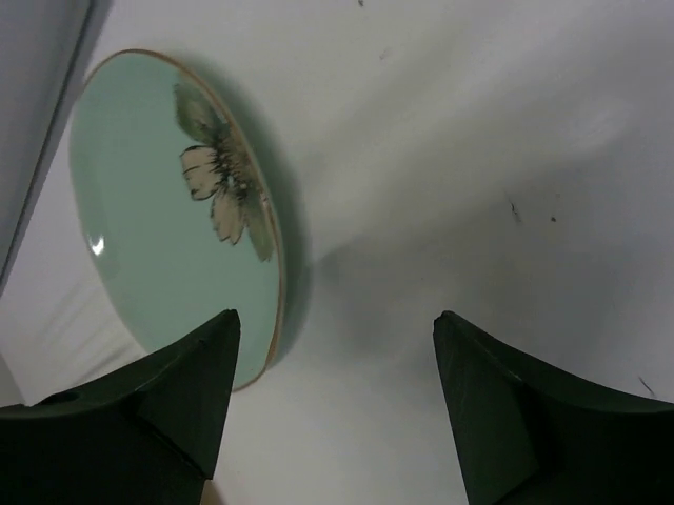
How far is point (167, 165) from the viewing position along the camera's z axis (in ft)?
0.771

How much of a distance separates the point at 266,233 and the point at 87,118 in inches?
6.21

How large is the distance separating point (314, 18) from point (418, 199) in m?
0.081

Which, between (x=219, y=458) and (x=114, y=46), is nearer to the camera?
(x=114, y=46)

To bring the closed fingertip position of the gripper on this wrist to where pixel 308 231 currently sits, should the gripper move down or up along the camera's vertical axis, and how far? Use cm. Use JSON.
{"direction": "up", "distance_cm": 3.3}

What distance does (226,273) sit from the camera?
0.231 metres

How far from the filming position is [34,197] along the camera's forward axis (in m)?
0.424

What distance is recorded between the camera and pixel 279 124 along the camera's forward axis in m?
0.184

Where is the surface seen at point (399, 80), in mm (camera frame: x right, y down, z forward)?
(19, -63, 146)

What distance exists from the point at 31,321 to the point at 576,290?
614 mm

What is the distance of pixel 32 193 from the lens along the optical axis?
16.77 inches

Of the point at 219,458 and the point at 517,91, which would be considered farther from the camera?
the point at 219,458

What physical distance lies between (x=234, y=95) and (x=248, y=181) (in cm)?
4.2

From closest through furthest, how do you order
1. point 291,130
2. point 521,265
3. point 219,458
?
point 521,265 < point 291,130 < point 219,458

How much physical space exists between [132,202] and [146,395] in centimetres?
22.7

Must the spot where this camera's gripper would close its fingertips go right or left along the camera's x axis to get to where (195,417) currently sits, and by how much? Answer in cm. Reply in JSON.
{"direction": "left", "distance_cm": 3.4}

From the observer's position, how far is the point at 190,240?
244 mm

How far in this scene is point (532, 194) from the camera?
0.131 meters

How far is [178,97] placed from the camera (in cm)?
20.6

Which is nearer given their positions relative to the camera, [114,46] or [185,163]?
[185,163]

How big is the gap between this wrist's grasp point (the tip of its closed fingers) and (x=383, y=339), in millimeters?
42

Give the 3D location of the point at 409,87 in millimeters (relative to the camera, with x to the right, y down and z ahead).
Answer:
(23, -59, 144)

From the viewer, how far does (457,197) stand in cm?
14.5

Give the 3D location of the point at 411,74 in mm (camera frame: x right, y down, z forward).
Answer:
(23, -64, 143)

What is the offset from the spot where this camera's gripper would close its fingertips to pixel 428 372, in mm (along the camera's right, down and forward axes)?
(38, 27, 25)

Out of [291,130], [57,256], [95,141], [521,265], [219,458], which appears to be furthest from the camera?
[57,256]

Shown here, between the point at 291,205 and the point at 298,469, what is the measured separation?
0.165m
